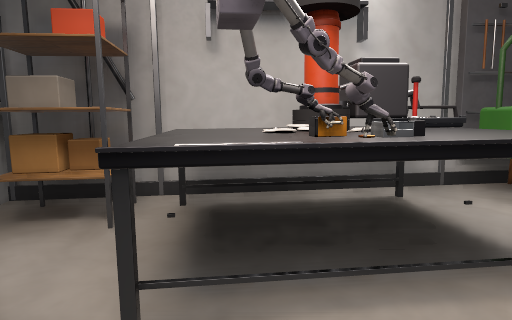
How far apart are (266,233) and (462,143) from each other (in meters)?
1.741

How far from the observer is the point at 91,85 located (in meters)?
4.120

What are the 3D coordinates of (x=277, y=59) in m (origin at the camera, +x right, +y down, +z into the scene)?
(0.273, -1.274, 4.332)

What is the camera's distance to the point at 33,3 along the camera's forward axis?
3.943m

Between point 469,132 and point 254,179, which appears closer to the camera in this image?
point 469,132

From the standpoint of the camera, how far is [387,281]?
201.4 cm

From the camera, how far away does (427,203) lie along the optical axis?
3.780 m

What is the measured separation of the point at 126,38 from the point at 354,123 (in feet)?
9.723

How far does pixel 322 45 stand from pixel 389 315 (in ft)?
4.333

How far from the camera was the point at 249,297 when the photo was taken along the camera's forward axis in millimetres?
1854

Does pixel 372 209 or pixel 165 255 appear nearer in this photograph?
pixel 165 255

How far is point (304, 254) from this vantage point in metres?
2.423

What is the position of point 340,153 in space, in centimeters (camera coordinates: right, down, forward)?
(36.0, -2.8, 145.4)

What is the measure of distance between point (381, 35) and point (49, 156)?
13.429 feet

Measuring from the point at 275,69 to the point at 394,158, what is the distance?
3.101m

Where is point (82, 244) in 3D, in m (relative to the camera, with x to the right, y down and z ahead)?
(-1.356, 0.660, 2.670)

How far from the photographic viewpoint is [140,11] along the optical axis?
408.2 cm

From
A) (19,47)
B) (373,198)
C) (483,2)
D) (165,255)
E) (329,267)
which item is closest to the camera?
(329,267)

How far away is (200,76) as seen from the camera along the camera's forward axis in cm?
425.1

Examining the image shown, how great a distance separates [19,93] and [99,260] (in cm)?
182.0

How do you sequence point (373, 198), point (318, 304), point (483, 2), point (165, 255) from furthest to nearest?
point (483, 2) → point (373, 198) → point (165, 255) → point (318, 304)

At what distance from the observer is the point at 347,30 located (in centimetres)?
438.6

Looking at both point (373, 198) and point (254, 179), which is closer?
point (373, 198)
